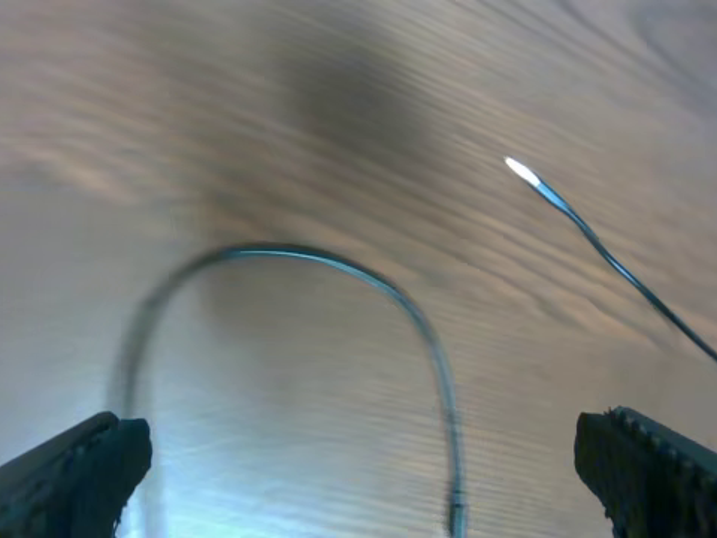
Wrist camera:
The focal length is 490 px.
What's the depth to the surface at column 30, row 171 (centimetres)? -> 24.3
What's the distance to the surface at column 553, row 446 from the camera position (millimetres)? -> 300
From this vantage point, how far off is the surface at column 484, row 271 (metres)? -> 0.304
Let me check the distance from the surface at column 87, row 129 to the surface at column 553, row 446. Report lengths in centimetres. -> 32.5
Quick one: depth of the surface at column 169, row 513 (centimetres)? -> 23.9
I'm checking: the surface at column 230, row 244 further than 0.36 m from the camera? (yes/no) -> no
